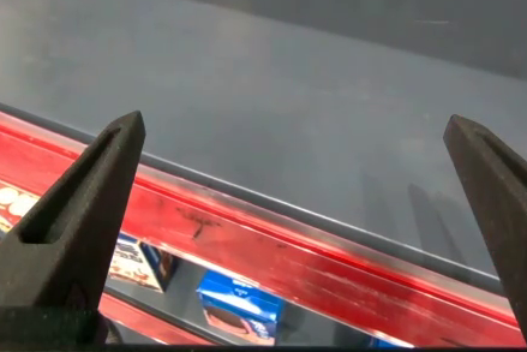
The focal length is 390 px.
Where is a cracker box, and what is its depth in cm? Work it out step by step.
Pixel: (243, 310)
Opposite edges: (197, 290), (278, 325)
Size in pixels = √((278 − 197)² + (325 − 290)²) = 88 px
Physical size ≈ 9.8 cm
Distance from the camera = focal length × physical size / size in pixels = 390 × 9.8 / 88 = 43.4 cm
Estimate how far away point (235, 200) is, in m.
0.171
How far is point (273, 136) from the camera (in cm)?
19.5
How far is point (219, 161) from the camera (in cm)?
18.6
